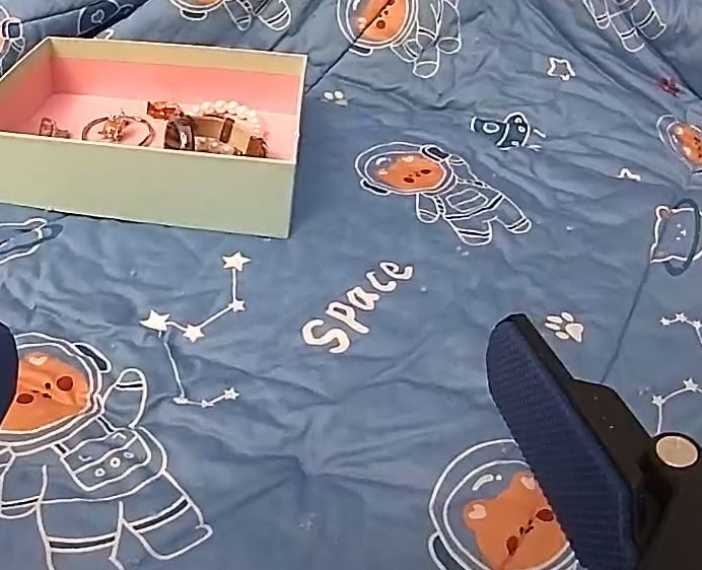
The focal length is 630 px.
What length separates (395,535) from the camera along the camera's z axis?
0.21m

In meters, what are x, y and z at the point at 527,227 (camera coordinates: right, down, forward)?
(0.107, -0.031, 0.369)

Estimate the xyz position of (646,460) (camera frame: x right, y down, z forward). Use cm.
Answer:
(4.1, 2.6, 7.7)

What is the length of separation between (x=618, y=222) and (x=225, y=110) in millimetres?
287

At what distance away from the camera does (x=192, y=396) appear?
9.84 inches

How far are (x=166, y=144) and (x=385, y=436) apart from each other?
23.0 centimetres

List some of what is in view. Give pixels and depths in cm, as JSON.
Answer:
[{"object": "mint box", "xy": [140, 190], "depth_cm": 31.9}, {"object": "quilt", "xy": [555, 261], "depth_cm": 34.7}, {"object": "jewelry", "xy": [185, 129], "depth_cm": 34.7}]

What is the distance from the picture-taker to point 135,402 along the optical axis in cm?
24.1

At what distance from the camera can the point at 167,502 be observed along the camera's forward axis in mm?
206

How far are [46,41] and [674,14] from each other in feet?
1.73

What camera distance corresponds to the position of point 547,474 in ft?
0.31

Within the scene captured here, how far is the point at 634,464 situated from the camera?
77 millimetres

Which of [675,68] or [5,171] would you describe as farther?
[675,68]

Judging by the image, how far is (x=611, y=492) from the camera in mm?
75

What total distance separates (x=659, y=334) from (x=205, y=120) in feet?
0.99

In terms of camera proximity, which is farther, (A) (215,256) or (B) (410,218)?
(B) (410,218)

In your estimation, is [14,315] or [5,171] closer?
[14,315]

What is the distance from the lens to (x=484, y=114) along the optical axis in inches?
18.93
